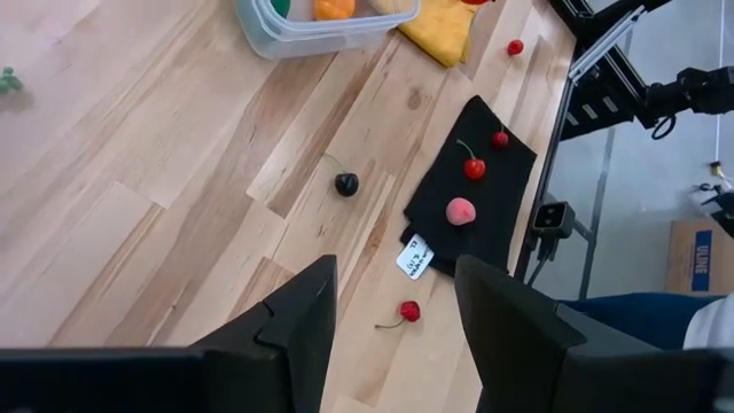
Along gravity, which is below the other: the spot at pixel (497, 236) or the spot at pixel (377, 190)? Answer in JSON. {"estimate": "spot at pixel (377, 190)"}
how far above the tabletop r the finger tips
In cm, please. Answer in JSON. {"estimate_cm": 25.9}
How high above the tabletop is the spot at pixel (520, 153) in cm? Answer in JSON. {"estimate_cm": 2.0}
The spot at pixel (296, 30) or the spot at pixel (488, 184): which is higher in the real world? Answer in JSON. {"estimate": "spot at pixel (296, 30)"}
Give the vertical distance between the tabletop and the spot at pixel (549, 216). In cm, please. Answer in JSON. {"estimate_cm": 3.6}
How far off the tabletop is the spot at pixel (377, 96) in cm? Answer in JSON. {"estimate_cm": 0.0}
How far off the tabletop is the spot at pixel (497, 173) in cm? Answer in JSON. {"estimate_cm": 1.6}
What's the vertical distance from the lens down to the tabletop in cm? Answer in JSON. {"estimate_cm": 34.8}
